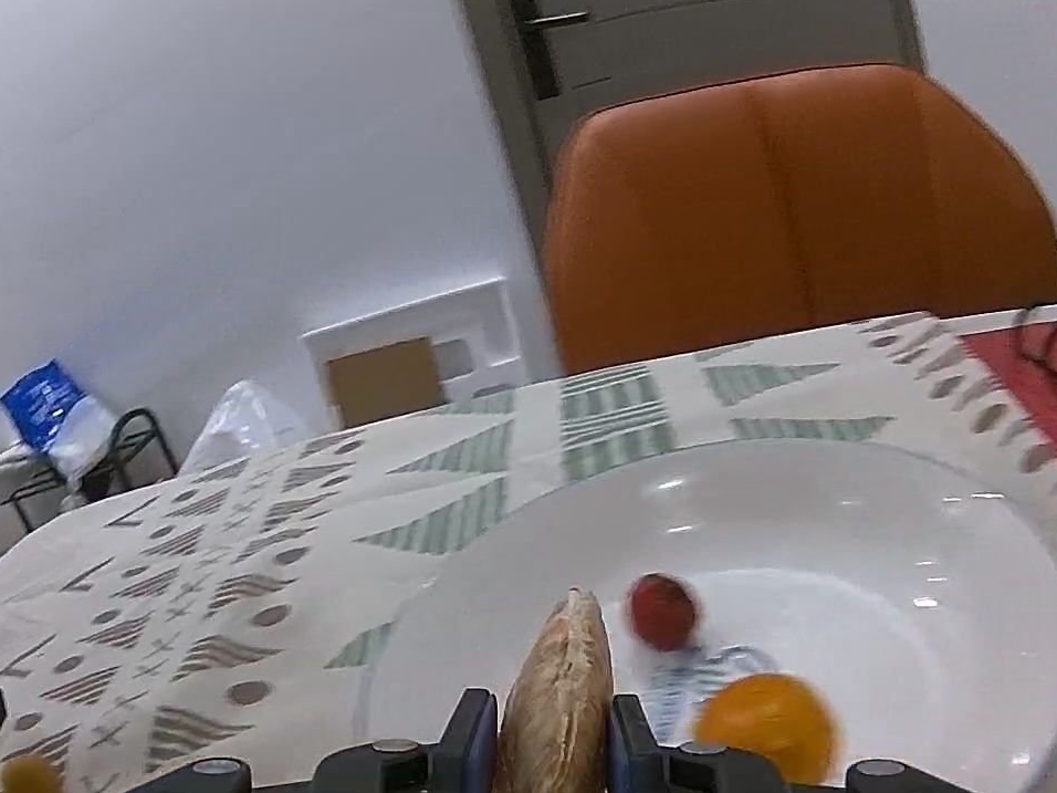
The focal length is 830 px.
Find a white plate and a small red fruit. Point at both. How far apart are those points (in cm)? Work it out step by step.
White plate: pixel (861, 567), depth ≈ 27.1 cm
Small red fruit: pixel (665, 613), depth ≈ 26.6 cm
Difference across the image ≈ 7.1 cm
Depth difference = 27.1 - 26.6 = 0.5 cm
Total distance = sqrt(difference across the image^2 + depth difference^2) = sqrt(7.1^2 + 0.5^2) = 7.1 cm
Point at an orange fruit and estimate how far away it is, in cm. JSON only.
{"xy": [775, 718], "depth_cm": 19.6}
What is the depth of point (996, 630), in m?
0.212
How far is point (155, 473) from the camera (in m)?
1.907
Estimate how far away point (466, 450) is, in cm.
46.4
